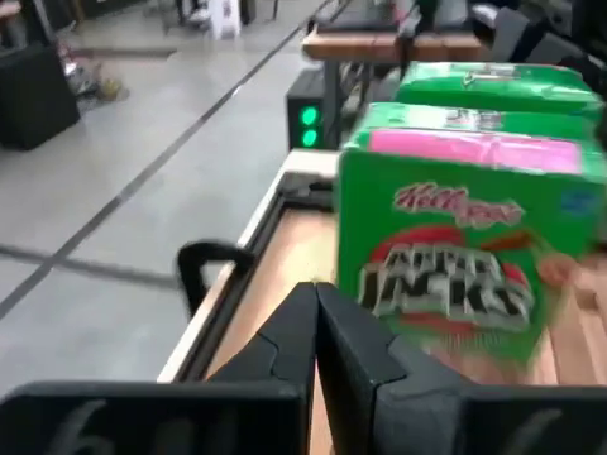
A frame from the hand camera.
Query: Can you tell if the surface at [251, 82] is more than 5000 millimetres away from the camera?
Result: no
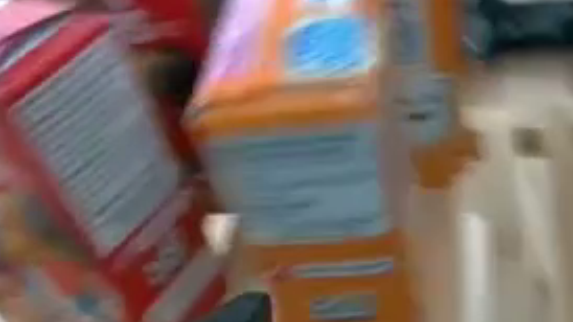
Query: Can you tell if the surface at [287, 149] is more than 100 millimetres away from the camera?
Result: yes
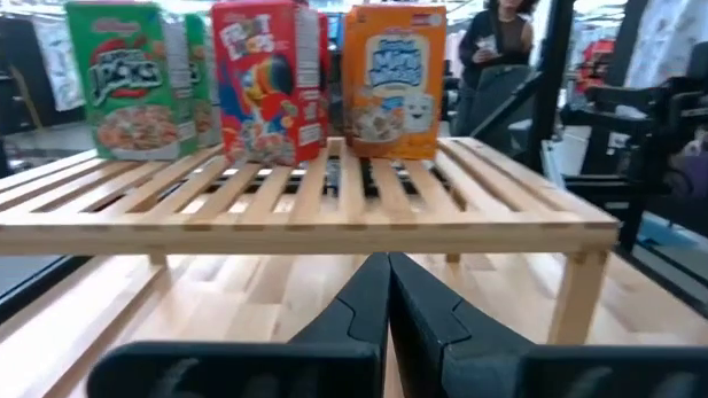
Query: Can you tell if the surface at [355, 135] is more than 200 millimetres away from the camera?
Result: yes
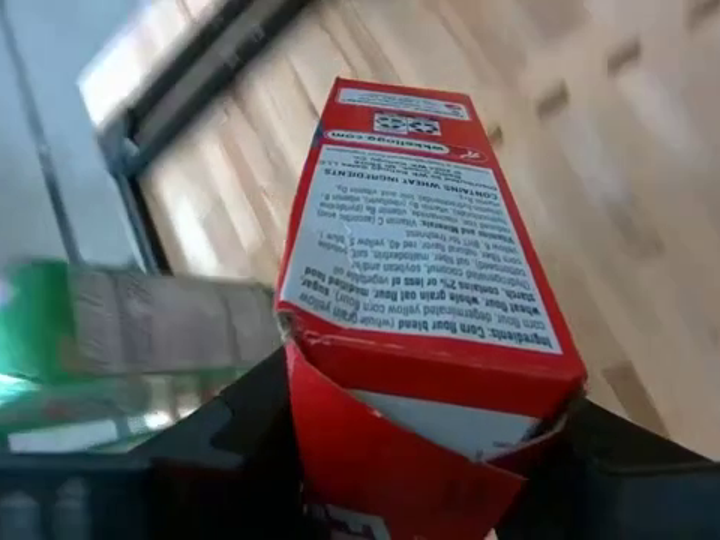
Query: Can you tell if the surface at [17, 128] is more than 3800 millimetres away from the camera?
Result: no
